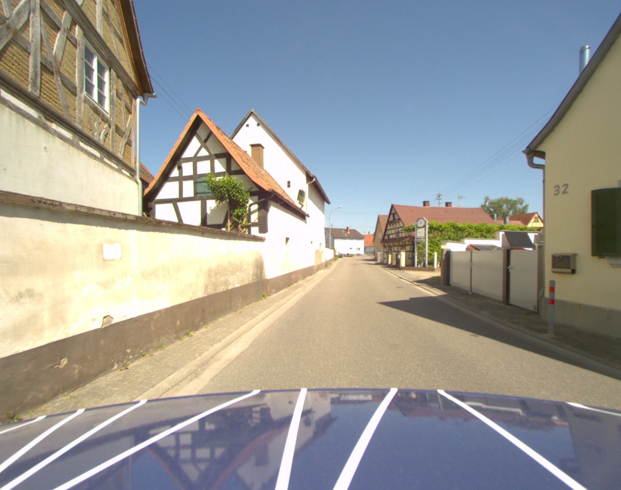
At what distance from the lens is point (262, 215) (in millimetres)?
8663

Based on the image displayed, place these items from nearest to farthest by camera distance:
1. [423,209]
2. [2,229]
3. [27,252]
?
[2,229], [27,252], [423,209]

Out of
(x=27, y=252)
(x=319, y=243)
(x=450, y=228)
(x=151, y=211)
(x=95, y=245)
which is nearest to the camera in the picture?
(x=27, y=252)

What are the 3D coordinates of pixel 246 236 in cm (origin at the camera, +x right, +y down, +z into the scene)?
(-210, -28, 863)

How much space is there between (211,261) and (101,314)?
254cm

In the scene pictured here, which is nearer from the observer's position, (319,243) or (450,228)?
(319,243)

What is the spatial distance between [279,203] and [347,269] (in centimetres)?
1010

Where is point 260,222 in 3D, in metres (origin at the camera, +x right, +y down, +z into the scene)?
(-1.63, -0.71, 8.61)

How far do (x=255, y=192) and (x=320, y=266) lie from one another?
507 inches

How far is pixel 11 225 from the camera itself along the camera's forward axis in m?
2.22

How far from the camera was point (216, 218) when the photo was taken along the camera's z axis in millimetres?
8919

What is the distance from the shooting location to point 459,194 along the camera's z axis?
113 ft

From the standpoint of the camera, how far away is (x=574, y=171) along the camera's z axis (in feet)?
17.6

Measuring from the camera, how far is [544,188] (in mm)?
5869

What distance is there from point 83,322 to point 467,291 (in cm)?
1070

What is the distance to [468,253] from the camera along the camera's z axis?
400 inches

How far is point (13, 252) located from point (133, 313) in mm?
1488

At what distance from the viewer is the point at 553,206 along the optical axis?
5.71 m

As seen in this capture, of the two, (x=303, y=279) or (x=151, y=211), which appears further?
(x=303, y=279)

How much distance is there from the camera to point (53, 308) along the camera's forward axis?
2.50 meters

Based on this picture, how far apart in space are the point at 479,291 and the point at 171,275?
32.5 ft

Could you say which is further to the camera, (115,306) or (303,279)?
(303,279)

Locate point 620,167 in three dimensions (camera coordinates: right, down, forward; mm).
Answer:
(5191, -1288, 4668)
